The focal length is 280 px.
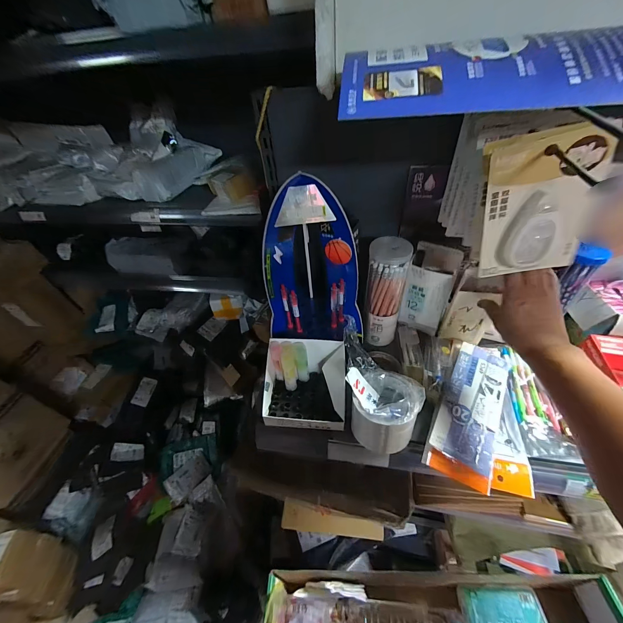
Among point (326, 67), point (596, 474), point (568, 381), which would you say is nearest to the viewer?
point (596, 474)

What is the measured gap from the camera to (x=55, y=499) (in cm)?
118.2

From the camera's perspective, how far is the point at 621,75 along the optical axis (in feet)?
0.781

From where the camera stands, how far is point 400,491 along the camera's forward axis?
19.97 inches

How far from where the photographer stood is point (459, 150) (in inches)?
15.85

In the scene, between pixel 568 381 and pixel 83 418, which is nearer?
pixel 568 381

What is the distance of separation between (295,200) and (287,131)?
134 millimetres

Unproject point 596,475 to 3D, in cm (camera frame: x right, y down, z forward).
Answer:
(25.8, 14.8, 25.6)

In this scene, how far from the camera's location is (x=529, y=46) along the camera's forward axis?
26.9cm

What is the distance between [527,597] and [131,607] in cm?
142.1

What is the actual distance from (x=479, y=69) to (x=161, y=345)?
52.60 inches

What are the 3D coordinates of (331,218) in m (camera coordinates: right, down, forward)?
(0.028, -0.131, 0.400)

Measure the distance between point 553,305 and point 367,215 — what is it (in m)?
0.298

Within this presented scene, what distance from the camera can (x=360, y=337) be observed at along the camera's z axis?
1.799 feet

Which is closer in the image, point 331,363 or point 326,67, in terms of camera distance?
point 326,67

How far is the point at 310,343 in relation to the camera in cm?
50.3

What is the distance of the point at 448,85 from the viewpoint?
0.263 meters

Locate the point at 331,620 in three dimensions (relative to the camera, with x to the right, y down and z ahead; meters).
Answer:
(0.024, 0.369, 0.338)

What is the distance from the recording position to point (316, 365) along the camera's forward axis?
514mm

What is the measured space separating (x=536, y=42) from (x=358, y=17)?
0.206m

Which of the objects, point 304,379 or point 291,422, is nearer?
point 291,422

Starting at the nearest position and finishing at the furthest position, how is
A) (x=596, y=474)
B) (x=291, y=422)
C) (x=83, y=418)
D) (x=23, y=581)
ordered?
(x=596, y=474), (x=291, y=422), (x=23, y=581), (x=83, y=418)

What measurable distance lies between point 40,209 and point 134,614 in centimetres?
144.9
